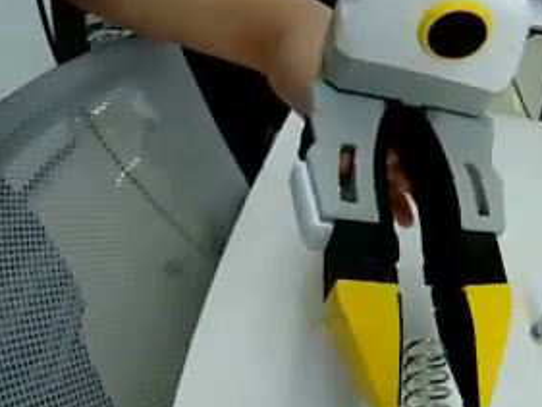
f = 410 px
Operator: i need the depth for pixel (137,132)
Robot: 304 mm
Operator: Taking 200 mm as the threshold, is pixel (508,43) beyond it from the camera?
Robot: no
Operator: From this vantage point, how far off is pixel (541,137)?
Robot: 448 mm
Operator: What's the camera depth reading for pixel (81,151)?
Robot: 261 mm
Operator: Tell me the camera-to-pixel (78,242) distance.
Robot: 246 mm
